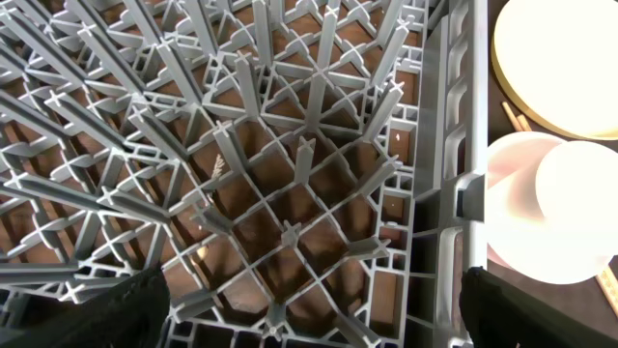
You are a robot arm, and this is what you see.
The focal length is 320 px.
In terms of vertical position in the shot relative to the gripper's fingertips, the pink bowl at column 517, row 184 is further up.
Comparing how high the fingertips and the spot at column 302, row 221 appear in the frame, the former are lower.
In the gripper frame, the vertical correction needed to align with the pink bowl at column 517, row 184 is 0.033m down.
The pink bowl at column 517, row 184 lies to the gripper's right.
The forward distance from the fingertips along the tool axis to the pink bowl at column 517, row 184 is 0.129m.
